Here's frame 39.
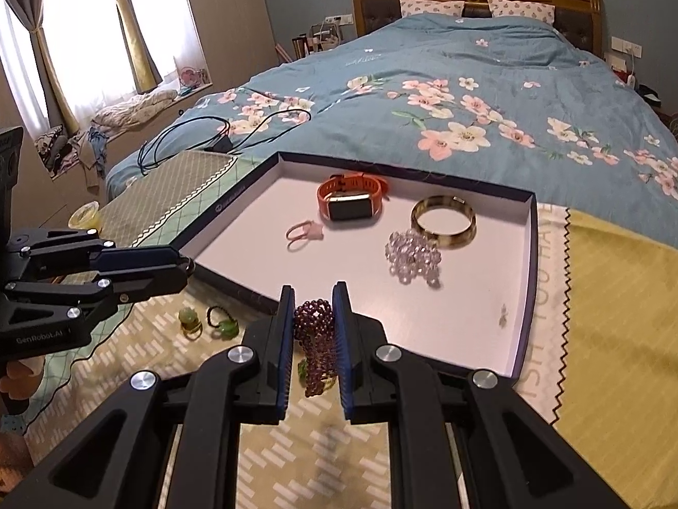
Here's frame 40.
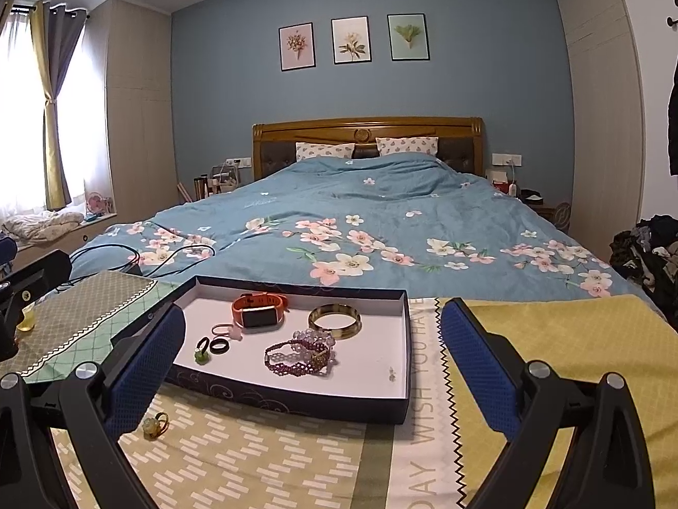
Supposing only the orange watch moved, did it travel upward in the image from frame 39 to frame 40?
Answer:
no
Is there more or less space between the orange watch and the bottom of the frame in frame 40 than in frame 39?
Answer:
less
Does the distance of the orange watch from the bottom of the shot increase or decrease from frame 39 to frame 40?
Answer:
decrease
